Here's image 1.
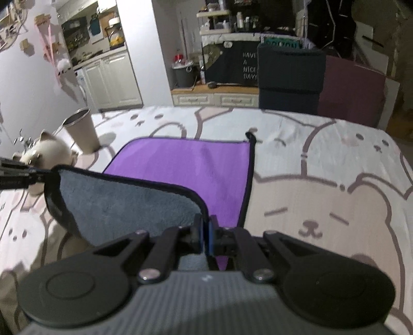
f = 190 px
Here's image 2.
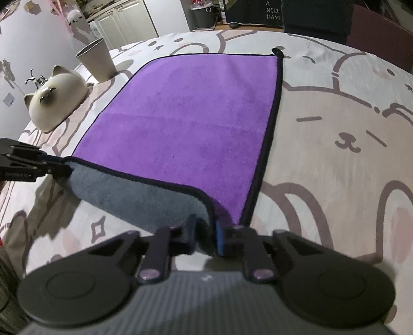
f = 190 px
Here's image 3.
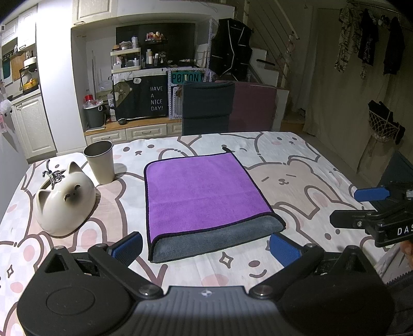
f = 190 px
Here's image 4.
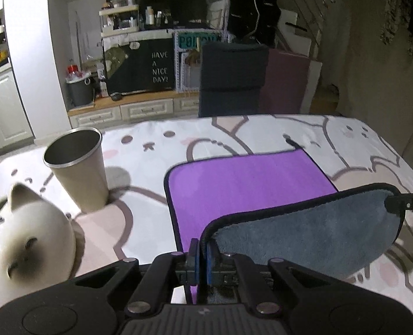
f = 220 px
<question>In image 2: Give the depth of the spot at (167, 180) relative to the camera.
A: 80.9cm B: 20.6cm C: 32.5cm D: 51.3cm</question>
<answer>B</answer>
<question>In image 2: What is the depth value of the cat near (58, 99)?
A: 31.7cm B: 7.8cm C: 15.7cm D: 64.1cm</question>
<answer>A</answer>
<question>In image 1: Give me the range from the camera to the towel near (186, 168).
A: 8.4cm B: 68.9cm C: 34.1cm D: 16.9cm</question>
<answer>C</answer>
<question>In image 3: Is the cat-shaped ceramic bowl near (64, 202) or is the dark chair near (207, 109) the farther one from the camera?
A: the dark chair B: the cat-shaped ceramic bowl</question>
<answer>A</answer>
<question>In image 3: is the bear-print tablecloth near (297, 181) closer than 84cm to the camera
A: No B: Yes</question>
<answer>B</answer>
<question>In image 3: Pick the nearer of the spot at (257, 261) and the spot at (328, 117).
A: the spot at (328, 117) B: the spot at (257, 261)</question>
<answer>B</answer>
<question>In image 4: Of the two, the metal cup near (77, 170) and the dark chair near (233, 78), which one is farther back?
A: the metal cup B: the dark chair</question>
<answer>B</answer>
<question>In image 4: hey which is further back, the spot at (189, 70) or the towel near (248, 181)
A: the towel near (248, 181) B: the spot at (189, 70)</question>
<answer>B</answer>
